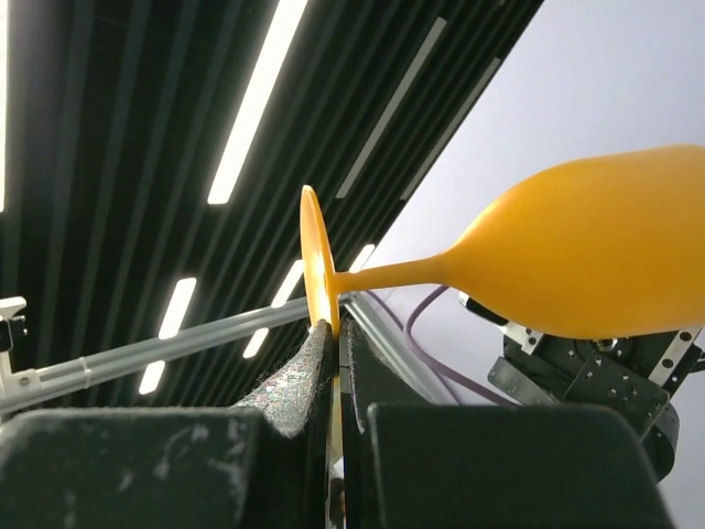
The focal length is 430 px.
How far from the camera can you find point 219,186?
2174 mm

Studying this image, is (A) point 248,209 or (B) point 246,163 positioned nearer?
(B) point 246,163

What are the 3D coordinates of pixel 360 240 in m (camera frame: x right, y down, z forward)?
(0.070, -0.226, 3.587)

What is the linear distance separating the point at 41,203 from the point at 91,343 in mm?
1023

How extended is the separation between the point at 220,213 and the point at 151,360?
1802 millimetres

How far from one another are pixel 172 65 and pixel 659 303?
185.5 centimetres

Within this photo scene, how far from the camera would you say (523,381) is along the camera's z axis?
299 millimetres

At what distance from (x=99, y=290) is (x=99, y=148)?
836mm

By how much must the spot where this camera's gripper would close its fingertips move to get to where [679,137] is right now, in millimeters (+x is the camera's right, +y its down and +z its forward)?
(429, -191, 407)

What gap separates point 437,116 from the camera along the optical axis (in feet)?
10.025

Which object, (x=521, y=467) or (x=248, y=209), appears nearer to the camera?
(x=521, y=467)

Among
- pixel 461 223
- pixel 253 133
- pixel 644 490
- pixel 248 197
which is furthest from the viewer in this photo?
pixel 248 197

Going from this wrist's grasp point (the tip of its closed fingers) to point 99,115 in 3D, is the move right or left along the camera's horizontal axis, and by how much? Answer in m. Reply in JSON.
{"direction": "left", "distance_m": 0.944}

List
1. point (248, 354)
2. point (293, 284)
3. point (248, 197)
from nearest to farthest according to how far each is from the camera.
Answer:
point (248, 197) < point (293, 284) < point (248, 354)

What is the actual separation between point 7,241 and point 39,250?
125 mm

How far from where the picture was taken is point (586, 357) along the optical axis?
30.2 centimetres

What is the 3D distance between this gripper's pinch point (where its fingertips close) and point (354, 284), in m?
0.020

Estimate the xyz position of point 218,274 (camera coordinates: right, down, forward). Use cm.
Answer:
(-83.7, 4.3, 270.2)

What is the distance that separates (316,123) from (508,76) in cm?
175.2

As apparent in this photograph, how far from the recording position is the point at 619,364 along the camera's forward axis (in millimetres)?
286

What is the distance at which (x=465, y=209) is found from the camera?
0.796m

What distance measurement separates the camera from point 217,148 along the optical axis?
2.025 metres

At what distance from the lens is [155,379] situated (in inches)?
123.27

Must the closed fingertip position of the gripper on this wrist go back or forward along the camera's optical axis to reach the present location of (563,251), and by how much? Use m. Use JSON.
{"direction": "back", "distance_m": 0.025}

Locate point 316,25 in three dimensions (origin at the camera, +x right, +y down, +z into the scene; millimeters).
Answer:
(-160, -1086, 1921)

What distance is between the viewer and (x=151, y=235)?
7.067 feet

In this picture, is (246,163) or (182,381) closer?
(246,163)
